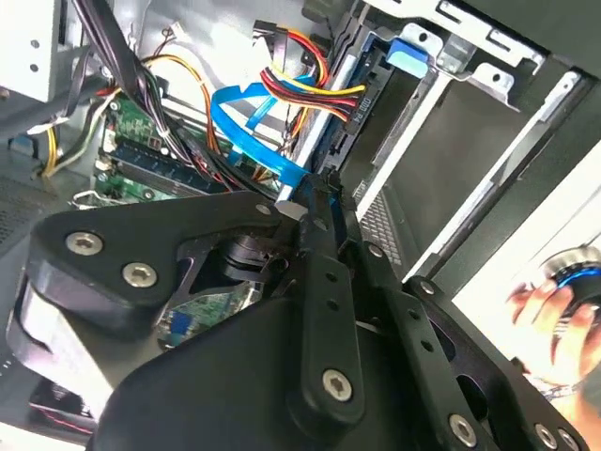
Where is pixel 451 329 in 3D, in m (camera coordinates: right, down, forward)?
(0.044, 0.030, 0.106)

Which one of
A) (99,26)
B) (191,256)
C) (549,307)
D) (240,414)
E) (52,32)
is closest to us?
(240,414)

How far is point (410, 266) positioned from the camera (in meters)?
0.239

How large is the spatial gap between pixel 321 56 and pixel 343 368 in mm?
184

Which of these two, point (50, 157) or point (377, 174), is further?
point (50, 157)

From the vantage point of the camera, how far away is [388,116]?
17.0 centimetres

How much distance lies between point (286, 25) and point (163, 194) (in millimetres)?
182

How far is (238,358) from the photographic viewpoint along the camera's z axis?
0.067 metres

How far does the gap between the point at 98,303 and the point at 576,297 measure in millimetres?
433

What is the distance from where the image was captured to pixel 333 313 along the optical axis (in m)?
0.079

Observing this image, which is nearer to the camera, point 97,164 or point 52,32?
point 52,32

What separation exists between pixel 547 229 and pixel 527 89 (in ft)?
0.956

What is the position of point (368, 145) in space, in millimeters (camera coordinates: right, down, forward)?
(33, -37, 178)

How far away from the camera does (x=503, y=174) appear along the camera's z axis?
0.166 m

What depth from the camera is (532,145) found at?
157 mm

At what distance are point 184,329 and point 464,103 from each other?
0.366 meters

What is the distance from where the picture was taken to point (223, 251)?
10.5cm

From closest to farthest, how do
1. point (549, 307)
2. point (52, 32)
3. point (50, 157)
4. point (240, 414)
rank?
1. point (240, 414)
2. point (52, 32)
3. point (50, 157)
4. point (549, 307)

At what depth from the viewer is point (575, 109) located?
14.4 cm

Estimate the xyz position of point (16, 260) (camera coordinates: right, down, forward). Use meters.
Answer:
(-0.212, 0.028, 0.276)

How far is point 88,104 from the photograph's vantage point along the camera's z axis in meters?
0.315

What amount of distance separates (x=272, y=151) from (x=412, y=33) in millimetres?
74
